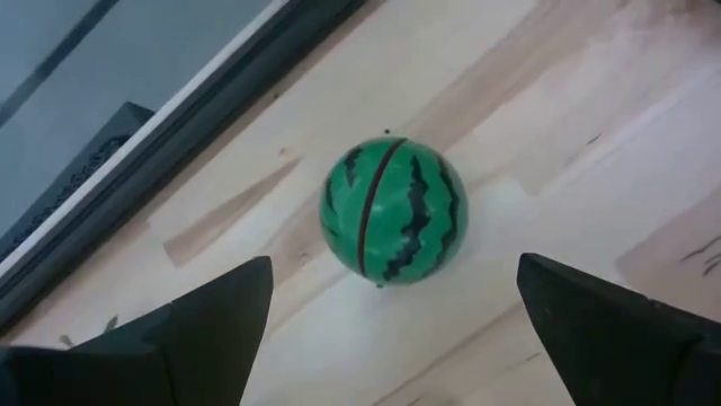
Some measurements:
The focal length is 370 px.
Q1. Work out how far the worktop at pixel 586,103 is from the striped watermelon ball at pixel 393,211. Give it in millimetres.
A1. 118 millimetres.

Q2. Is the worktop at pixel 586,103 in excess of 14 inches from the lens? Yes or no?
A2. No.

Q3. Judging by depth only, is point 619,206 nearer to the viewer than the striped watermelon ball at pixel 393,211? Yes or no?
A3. No.

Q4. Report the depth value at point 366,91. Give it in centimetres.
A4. 20.7 centimetres.

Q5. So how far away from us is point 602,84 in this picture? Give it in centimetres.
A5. 17.4 centimetres.

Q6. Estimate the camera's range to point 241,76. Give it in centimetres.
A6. 21.3 centimetres.

